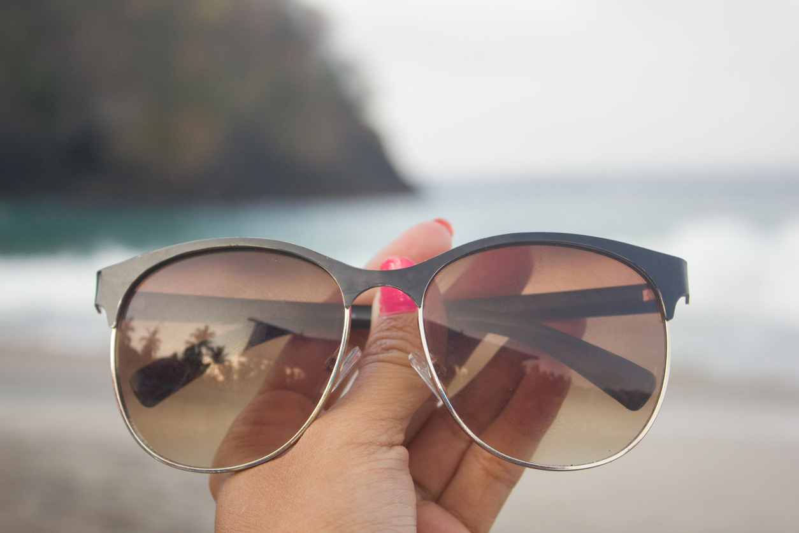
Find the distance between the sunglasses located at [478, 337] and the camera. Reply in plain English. The depth is 5.3 in.
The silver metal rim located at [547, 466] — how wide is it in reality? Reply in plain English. I'd say 2.1 in.
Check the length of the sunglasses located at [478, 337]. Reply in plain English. That's around 5.3 in.
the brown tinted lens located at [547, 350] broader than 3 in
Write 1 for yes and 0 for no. 0
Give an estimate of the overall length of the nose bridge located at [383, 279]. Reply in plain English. I make the nose bridge located at [383, 279] about 0.8 in.
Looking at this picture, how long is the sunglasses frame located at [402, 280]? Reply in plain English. Looks like 5.6 in.
